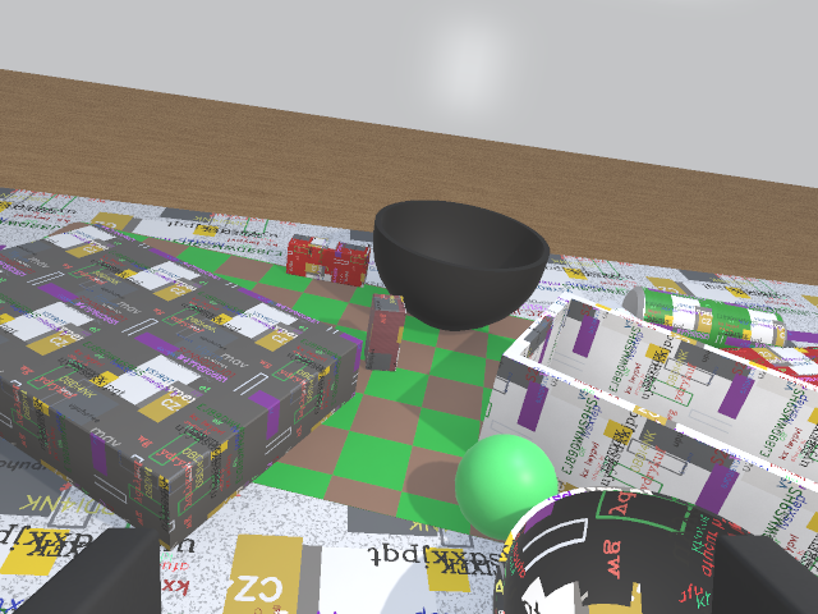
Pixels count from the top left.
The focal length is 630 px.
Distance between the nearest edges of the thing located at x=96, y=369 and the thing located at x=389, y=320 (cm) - 3.3 cm
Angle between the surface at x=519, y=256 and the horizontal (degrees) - 78 deg
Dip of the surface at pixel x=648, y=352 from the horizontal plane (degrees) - 90 deg
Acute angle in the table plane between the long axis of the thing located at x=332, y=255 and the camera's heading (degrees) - 90 deg
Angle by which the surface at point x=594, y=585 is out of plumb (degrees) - 44 deg
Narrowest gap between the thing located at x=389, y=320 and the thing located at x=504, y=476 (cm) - 12.3 cm
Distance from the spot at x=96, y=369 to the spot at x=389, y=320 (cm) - 19.4 cm
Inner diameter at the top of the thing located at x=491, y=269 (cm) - 14.1 cm
